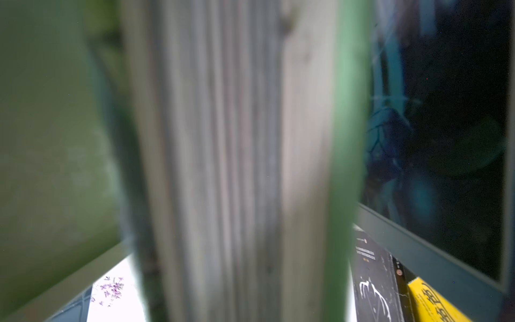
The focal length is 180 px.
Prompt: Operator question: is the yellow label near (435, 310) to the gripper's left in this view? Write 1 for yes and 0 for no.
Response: 0

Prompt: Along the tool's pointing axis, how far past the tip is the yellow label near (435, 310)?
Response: 42 mm

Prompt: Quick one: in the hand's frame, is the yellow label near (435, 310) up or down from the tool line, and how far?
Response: down by 127 mm

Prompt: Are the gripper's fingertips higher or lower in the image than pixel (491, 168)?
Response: lower

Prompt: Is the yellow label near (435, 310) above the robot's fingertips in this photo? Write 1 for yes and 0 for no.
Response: 0

